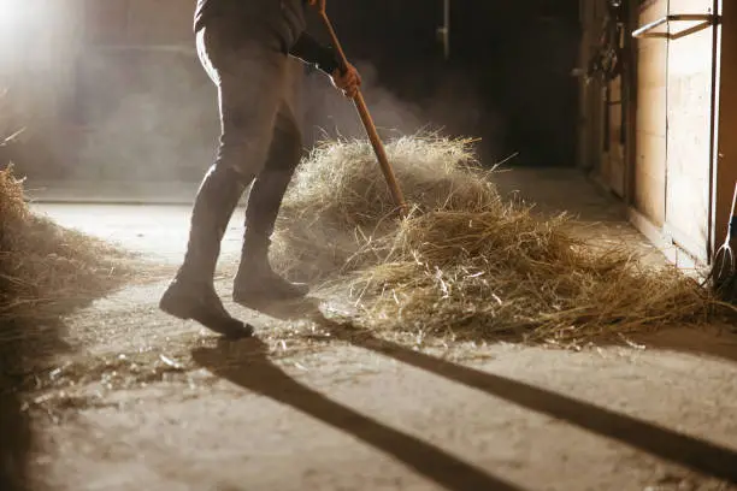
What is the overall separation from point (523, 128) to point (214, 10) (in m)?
6.28

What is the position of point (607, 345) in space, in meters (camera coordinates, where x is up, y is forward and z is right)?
(-0.27, 2.32, 0.64)

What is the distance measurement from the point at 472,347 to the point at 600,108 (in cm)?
518

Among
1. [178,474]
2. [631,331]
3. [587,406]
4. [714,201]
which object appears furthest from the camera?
[714,201]

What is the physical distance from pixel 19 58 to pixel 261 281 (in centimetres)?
593

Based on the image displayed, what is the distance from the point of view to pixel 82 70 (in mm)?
8062

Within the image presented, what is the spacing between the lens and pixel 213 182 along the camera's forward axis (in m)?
2.46

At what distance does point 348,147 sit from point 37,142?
5077 millimetres

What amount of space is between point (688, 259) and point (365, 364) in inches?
67.9

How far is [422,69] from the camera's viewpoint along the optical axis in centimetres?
840

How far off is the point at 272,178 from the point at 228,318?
69cm

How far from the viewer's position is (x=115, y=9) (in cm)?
796

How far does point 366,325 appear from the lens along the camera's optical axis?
100.0 inches

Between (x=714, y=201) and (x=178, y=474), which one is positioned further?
(x=714, y=201)

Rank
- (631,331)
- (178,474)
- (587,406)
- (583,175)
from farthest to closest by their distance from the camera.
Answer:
(583,175), (631,331), (587,406), (178,474)

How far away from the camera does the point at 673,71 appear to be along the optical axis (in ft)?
12.1

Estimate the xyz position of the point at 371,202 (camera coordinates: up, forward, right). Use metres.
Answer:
(0.18, 3.63, 0.01)

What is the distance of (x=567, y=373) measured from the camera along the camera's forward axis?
2.08 m

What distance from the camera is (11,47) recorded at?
784 cm

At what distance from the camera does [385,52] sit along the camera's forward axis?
8.37 metres

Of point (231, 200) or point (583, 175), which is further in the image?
point (583, 175)

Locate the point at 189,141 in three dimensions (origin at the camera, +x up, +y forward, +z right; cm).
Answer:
(97, 812, -167)

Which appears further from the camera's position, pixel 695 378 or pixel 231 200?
pixel 231 200
